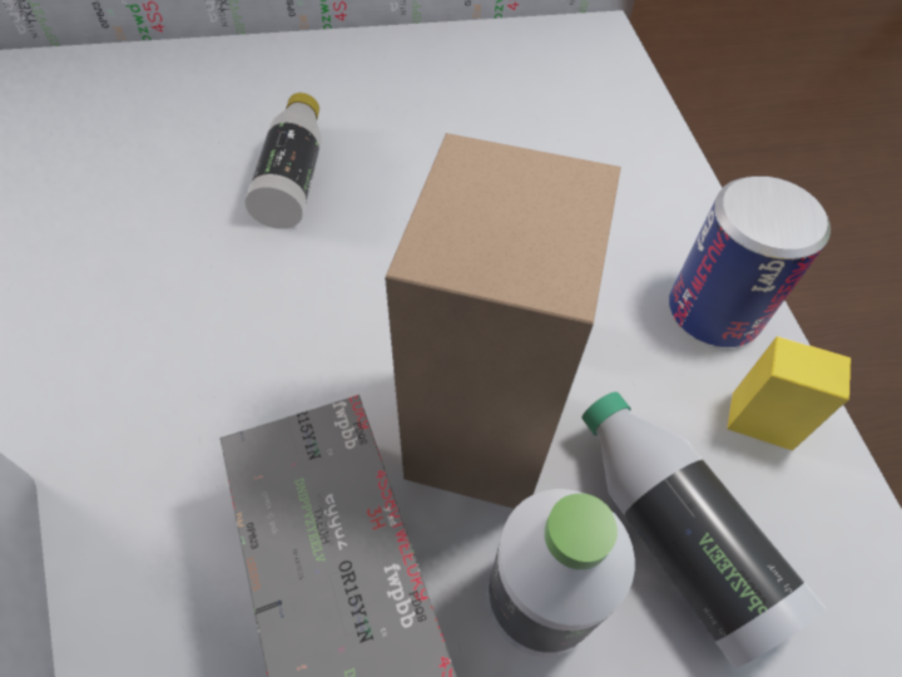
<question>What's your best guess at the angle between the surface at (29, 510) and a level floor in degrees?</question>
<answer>90°</answer>
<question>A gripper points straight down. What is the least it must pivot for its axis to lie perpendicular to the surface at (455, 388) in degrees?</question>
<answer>90°</answer>
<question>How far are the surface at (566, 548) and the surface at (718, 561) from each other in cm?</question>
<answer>12 cm</answer>
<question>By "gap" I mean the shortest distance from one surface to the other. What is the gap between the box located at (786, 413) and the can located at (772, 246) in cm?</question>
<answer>4 cm</answer>
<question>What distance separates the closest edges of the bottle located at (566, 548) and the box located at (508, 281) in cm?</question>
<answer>2 cm</answer>
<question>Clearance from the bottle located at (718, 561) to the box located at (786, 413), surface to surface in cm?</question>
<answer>5 cm</answer>
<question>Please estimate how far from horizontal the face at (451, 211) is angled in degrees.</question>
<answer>0°</answer>
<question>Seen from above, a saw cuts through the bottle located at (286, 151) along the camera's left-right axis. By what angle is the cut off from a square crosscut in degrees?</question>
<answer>1°</answer>
